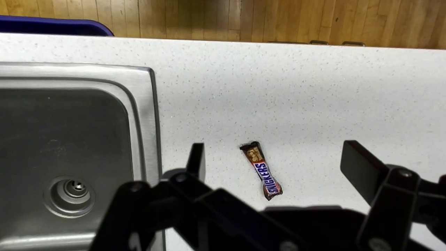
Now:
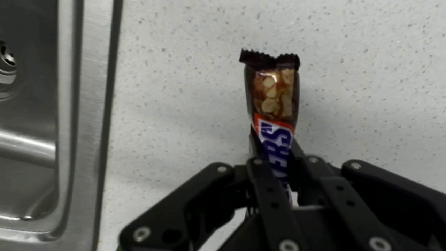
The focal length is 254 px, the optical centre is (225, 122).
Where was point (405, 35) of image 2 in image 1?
[283, 147]
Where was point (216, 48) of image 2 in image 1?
[205, 175]
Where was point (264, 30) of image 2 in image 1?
[224, 163]
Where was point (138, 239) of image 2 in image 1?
on the gripper
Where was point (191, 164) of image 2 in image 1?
hidden
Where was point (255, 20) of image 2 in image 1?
[219, 161]
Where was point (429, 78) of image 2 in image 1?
[301, 159]
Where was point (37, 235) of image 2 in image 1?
out of view
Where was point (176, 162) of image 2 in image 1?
hidden
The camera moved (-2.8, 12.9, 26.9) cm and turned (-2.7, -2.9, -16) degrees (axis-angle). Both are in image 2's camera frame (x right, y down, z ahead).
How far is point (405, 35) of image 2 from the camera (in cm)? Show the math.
In image 1: (283, 147)
Lens distortion: small
Corrected for the turn = (283, 147) rotated by (2.7, 2.9, 16) degrees = (289, 152)
Parallax in y = 152 - 35 = 117 px
Pixels from centre = 152 - 122 = 30 px
Depth = (focal length · move down - pixels from centre · move ahead) / parallax = (254 · 12.9 - 30 · 26.9) / 117 = (3276.6 - 807) / 117 = 2469.6 / 117 = 21.1 cm
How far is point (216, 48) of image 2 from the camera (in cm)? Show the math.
In image 1: (205, 175)
Lens distortion: small
Corrected for the turn = (205, 175) rotated by (2.7, 2.9, 16) degrees = (206, 157)
Parallax in y = 157 - 48 = 109 px
Pixels from centre = 157 - 122 = 35 px
Depth = (focal length · move down - pixels from centre · move ahead) / parallax = (254 · 12.9 - 35 · 26.9) / 109 = (3276.6 - 941.5) / 109 = 2335.1 / 109 = 21.4 cm
